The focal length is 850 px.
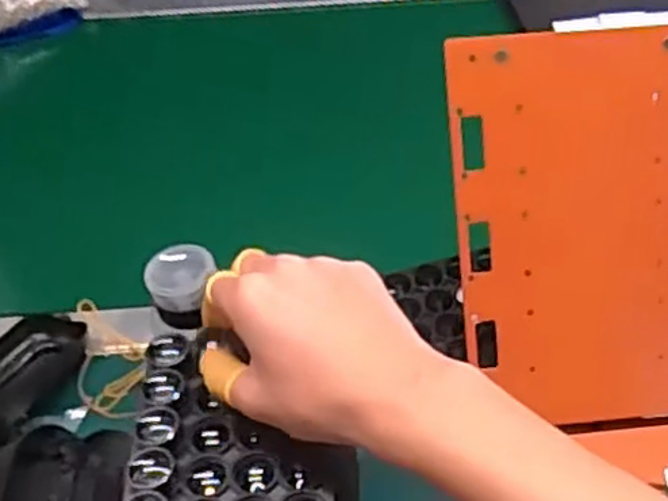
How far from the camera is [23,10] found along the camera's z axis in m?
0.947

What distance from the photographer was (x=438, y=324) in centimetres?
58.0

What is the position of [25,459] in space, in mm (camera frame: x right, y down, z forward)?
(-187, 131, 545)

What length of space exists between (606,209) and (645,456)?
15.7 cm

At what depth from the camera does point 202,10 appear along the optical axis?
0.974 m

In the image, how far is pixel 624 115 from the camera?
1.588ft

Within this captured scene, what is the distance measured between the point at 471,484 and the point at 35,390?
1.320ft

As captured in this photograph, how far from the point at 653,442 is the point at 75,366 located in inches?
16.24

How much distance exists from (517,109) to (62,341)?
373 mm

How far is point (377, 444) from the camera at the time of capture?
0.349 meters

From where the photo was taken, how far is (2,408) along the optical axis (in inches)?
24.01

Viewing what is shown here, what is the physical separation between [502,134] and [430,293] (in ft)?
0.499

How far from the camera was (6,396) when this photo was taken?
2.035ft

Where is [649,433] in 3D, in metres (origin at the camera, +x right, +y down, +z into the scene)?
(0.201, 0.116, 0.510)

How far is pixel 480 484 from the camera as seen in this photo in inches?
12.42

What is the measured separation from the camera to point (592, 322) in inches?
19.77

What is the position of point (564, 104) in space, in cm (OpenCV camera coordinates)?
(13.3, -8.3, 48.6)
